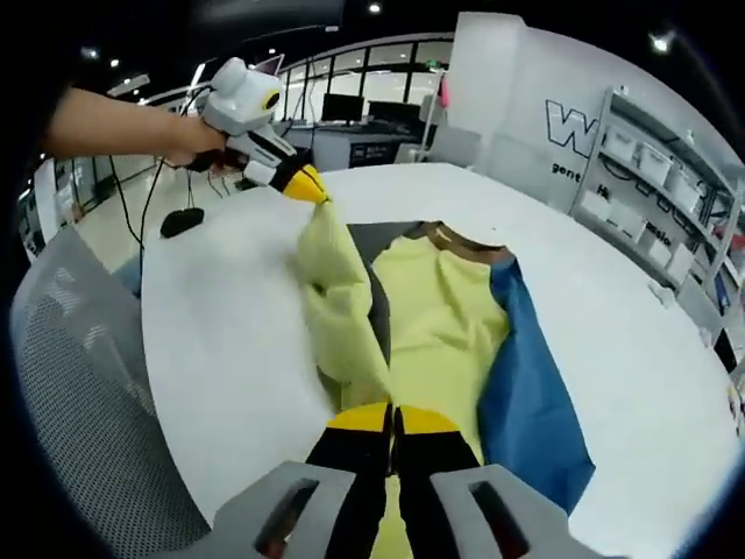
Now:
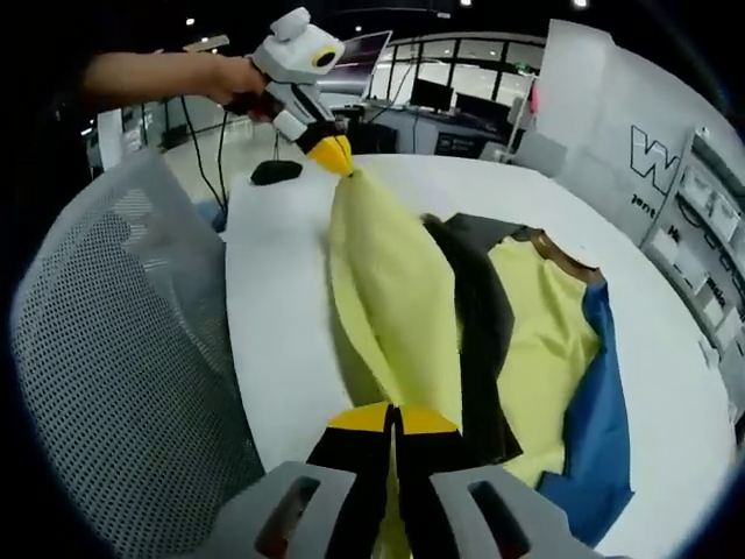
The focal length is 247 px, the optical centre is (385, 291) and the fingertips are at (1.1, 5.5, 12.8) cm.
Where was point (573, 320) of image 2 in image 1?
[473, 307]
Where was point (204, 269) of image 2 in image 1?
[127, 334]
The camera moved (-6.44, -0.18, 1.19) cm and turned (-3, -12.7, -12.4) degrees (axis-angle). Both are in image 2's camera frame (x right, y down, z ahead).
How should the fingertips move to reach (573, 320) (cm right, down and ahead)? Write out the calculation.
In image 1: (473, 307)
Lens distortion: too large to triangulate
Depth by eye ≈ 22.1 cm
Right of the camera ≈ 21.4 cm
Down from the camera ≈ 3.4 cm
Offset = (right, down, depth) - fingertips = (21.4, 3.4, 22.1) - (1.1, 5.5, 12.8) = (20.3, -2.1, 9.3) cm
Would the fingertips close on that exact spot? no
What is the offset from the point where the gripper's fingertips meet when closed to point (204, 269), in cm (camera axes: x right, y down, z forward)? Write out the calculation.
In image 1: (127, 334)
Lens distortion: too large to triangulate
Depth by eye ≈ 19.8 cm
Right of the camera ≈ -18.3 cm
Down from the camera ≈ -2.2 cm
Offset = (right, down, depth) - fingertips = (-18.3, -2.2, 19.8) - (1.1, 5.5, 12.8) = (-19.4, -7.7, 7.0) cm
Would the fingertips close on that exact spot? no
